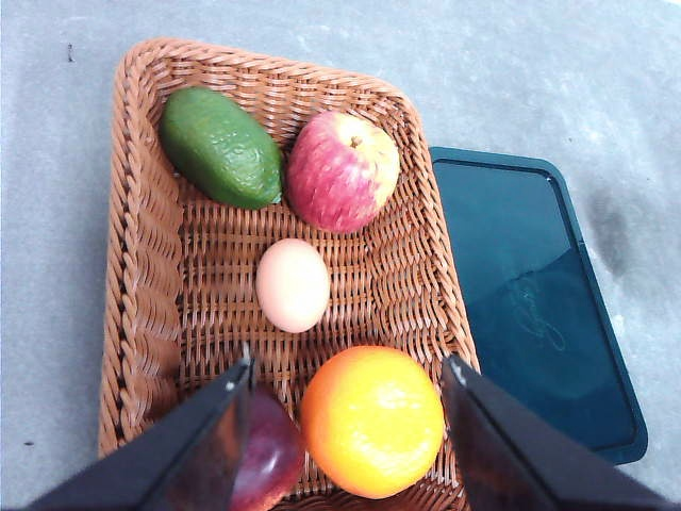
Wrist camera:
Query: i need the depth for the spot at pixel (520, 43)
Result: 55.7 cm.
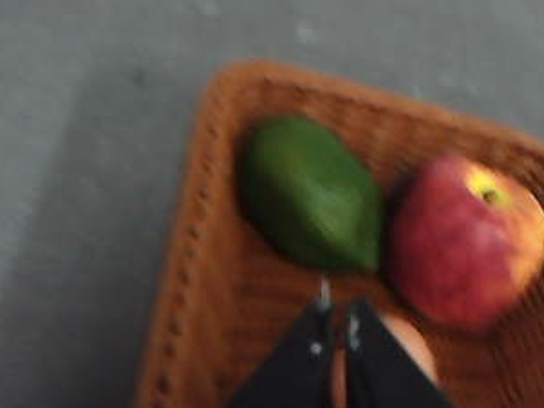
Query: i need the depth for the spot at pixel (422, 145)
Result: 42.0 cm.
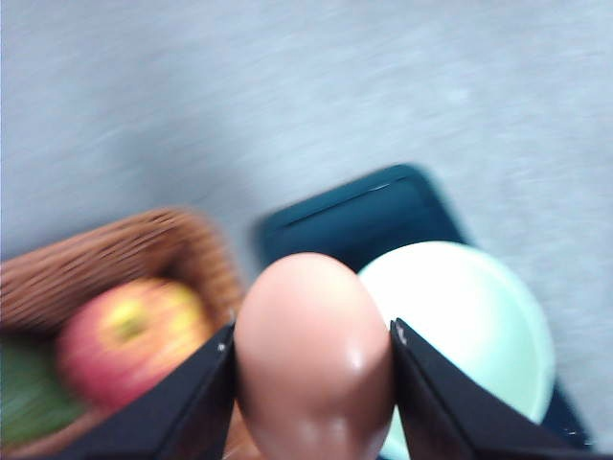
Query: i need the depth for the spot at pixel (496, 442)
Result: 7.2 cm.
